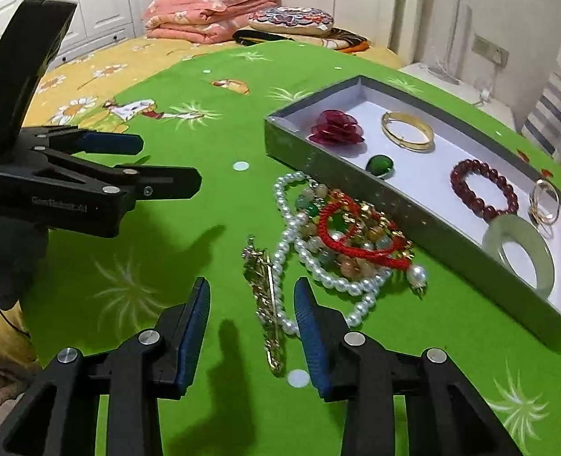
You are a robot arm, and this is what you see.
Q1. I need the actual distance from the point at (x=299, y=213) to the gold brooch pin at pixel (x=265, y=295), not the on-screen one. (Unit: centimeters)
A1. Looks like 5.6 cm.

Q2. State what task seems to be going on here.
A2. A gripper seems to be picking up or sorting pieces of jewellery on a bed.

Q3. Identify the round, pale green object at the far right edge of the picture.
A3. It is a pale green bangle that looks like jade.

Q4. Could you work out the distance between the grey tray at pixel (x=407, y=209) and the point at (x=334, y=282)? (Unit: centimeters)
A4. I'd say 6.5 cm.

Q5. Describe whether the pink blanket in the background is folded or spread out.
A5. The pink blanket is folded into a stack.

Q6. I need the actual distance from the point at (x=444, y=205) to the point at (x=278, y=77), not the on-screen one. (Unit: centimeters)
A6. 27.4 cm or so.

